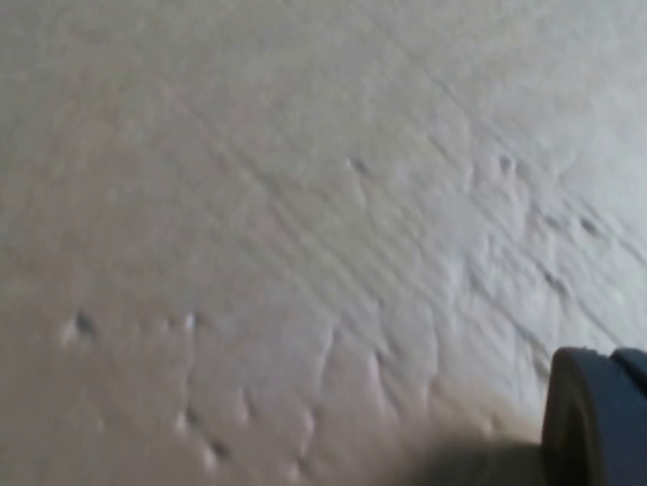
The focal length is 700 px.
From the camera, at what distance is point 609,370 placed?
0.341 ft

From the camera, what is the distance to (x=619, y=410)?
0.300 feet

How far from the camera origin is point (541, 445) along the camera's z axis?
118 millimetres

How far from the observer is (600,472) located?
0.077 m

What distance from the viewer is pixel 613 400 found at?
3.70 inches
